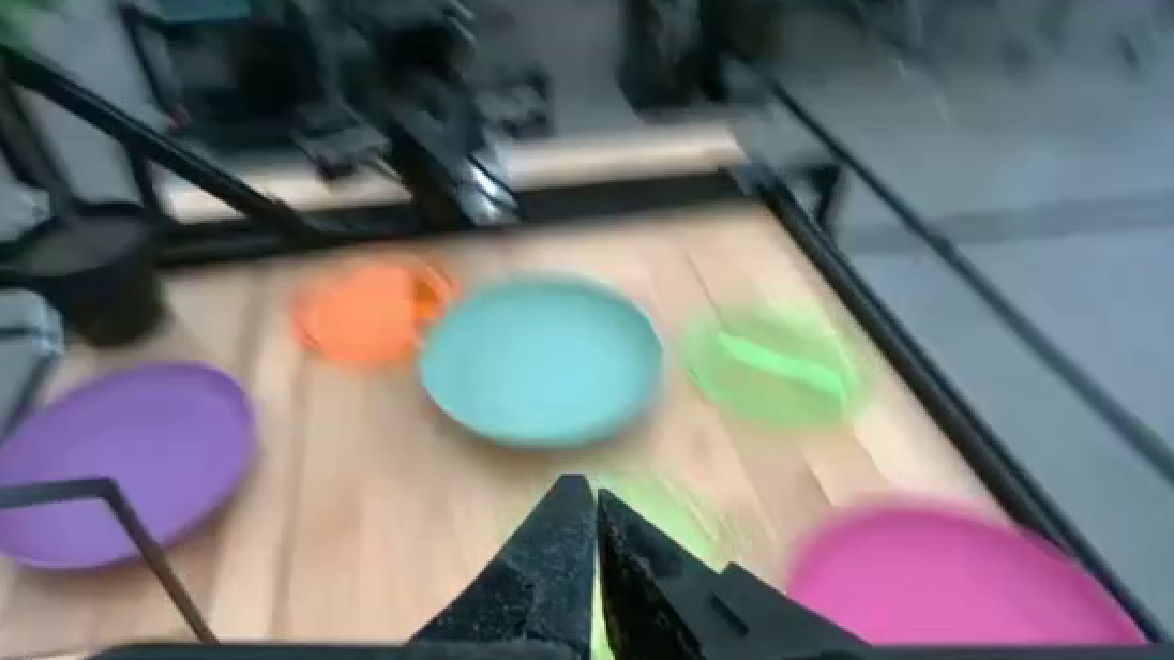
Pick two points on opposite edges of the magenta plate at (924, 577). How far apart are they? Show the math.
Real span ≈ 16.4 cm
Edges: (793, 571), (1082, 571)
Apparent span = 1082 − 793 = 289 px
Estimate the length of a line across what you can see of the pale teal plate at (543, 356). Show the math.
Real span ≈ 19.1 cm
Edges: (420, 362), (660, 362)
Apparent span = 660 − 420 = 240 px
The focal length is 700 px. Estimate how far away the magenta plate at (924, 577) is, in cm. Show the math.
Distance from the camera = focal length × real span / apparent span = 700 × 16.4 / 289 = 39.7 cm
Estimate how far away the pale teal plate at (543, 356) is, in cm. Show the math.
Distance from the camera = focal length × real span / apparent span = 700 × 19.1 / 240 = 55.7 cm
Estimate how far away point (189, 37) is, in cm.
231.7
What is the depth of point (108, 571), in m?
0.463
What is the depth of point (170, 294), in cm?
68.7
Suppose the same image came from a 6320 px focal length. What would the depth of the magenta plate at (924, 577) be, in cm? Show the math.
Distance from the camera = focal length × real span / apparent span = 6320 × 16.4 / 289 = 358.6 cm
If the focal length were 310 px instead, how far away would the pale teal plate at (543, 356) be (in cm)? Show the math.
Distance from the camera = focal length × real span / apparent span = 310 × 19.1 / 240 = 24.7 cm
